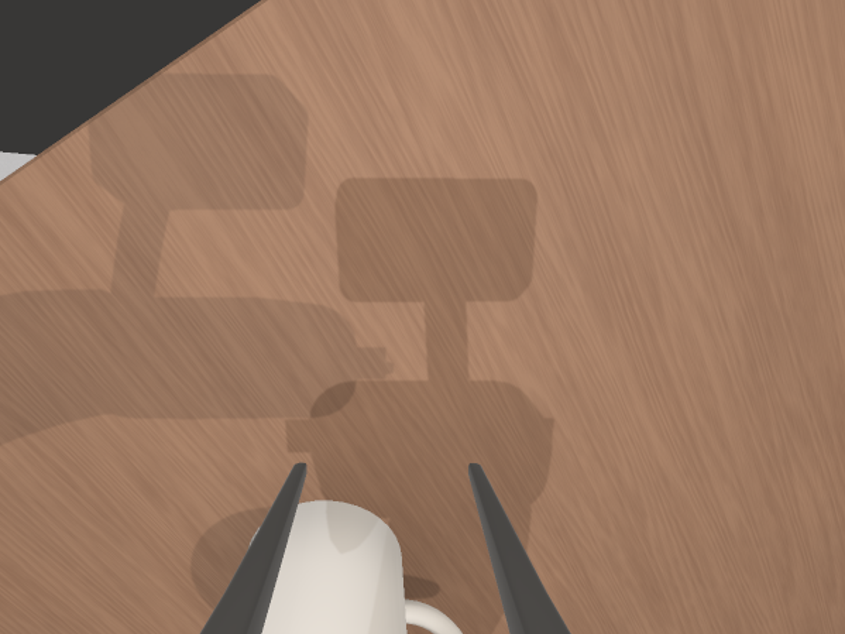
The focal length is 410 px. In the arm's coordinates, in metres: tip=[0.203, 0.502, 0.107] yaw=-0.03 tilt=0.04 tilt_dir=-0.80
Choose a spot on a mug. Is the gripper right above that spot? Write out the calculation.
Mug: at (346, 592)
Spot straight below the gripper: (383, 367)
Error right in the image ≈ -0.016 m
Error up in the image ≈ -0.077 m
Image right, in the arm's axes = (cos(yaw), sin(yaw)) = (cos(-0.03), sin(-0.03)) = (1.000, -0.030)
Image up, in the arm's axes = (-sin(yaw), cos(yaw)) = (0.030, 1.000)
Move = error right × image right + error up × image up = -0.016 × (1.000, -0.030) + (-0.077) × (0.030, 1.000) = (-0.018, -0.077) m
Goal = tip + move = (0.203, 0.502) + (-0.018, -0.077) = (0.185, 0.425) m
Length of the move = √((-0.018)² + (-0.077)²) = 0.079 m
Lined up (within 0.02 m)? 0.079 ≥ 0.02, so no
